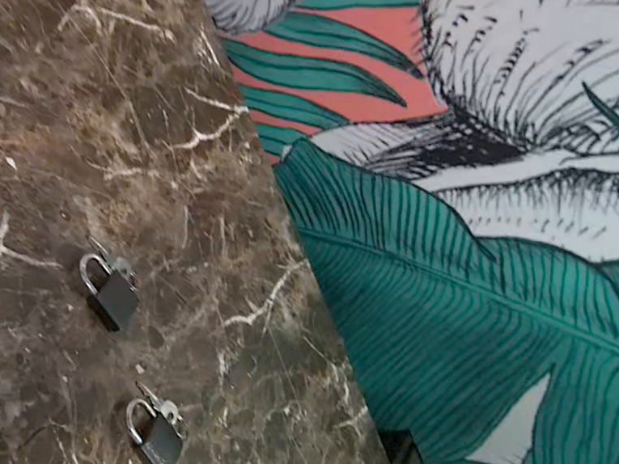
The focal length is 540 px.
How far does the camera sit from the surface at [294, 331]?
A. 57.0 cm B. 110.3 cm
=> A
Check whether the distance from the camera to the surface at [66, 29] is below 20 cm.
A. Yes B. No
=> B
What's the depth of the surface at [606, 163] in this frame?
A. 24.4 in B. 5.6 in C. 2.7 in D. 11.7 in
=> A
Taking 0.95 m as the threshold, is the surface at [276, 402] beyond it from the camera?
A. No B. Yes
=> A
